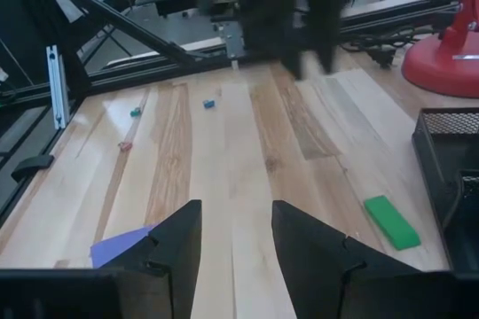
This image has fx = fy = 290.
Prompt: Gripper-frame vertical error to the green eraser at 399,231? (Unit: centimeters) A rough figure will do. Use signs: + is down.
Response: 8

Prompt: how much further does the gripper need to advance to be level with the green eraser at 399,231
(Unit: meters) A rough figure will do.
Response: 0.10

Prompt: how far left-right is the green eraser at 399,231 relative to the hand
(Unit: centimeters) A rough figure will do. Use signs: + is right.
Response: 14

